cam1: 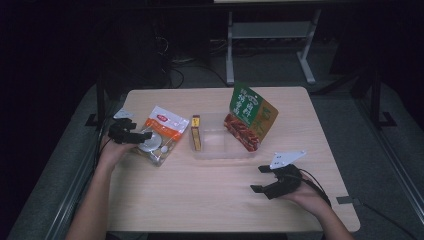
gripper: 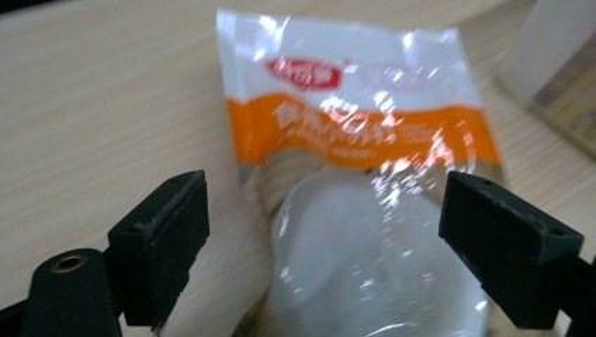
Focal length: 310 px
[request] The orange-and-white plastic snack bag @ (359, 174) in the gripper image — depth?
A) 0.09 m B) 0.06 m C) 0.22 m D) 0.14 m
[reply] D)
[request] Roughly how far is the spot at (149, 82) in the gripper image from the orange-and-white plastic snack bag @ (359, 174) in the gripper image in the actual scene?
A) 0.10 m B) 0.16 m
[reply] B)
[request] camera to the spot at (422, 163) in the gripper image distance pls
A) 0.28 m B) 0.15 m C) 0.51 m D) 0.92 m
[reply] B)
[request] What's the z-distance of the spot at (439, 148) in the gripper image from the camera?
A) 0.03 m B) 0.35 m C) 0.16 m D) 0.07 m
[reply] C)
